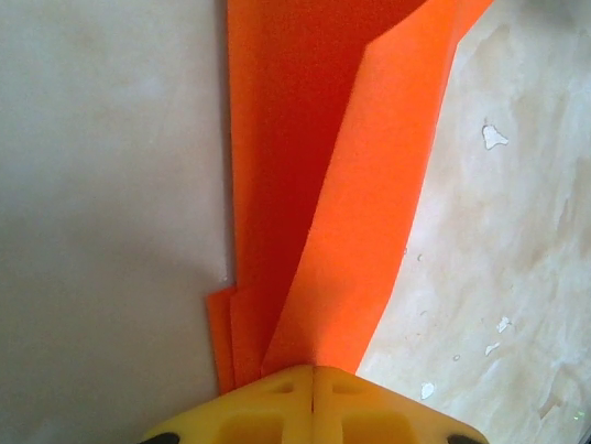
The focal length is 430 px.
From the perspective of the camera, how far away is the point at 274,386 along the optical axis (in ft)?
0.262

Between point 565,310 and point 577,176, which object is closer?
point 577,176

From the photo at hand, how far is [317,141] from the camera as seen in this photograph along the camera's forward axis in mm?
71

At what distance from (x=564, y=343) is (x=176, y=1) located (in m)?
0.229

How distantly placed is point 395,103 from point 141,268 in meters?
0.050

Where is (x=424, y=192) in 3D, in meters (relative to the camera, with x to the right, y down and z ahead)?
(0.033, -0.008, 0.110)

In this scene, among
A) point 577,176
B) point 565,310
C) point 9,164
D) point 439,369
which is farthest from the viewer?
point 565,310

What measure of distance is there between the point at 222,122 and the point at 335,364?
2.21 inches

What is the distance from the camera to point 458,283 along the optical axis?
12.9 cm

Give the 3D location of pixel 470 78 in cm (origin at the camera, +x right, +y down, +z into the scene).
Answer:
(4.6, -3.8, 11.3)

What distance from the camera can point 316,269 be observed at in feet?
0.262

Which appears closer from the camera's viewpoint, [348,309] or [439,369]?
[348,309]

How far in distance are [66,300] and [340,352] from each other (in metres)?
0.056

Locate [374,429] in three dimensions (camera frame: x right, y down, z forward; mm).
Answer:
(13, 35, 72)

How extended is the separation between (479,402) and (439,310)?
0.058 meters

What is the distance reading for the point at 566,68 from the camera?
15.0cm

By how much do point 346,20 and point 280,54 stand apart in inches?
0.44

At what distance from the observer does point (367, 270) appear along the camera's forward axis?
8.9cm

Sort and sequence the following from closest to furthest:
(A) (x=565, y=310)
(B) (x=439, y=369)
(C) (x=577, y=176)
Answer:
(B) (x=439, y=369) < (C) (x=577, y=176) < (A) (x=565, y=310)

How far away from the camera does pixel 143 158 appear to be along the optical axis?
64 millimetres

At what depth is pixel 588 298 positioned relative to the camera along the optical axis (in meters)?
0.220

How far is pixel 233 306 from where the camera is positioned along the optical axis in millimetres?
77

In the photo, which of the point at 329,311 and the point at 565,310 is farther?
the point at 565,310
